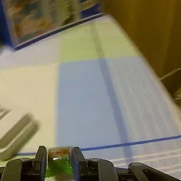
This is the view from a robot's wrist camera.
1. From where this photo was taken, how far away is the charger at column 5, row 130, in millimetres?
178
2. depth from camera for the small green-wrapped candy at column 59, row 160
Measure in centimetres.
13.1
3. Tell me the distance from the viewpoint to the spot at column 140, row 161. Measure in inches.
7.3
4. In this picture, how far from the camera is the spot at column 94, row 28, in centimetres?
44.2
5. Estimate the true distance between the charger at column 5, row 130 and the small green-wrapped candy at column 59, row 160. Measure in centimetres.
8.0
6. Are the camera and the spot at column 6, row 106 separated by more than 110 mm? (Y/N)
Y
